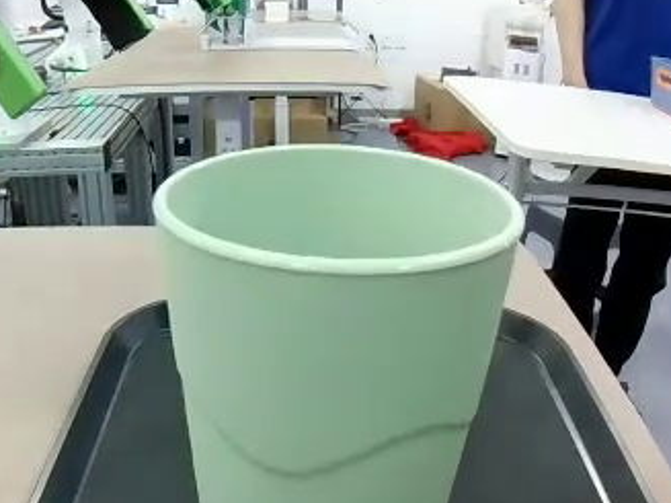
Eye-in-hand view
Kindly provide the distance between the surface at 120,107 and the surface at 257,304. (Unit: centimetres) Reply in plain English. I'd say 171.7 centimeters.
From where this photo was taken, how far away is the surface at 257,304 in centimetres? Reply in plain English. Looks like 14.5 centimeters.
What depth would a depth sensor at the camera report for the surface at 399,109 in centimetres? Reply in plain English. I'd estimate 470.2 centimeters.
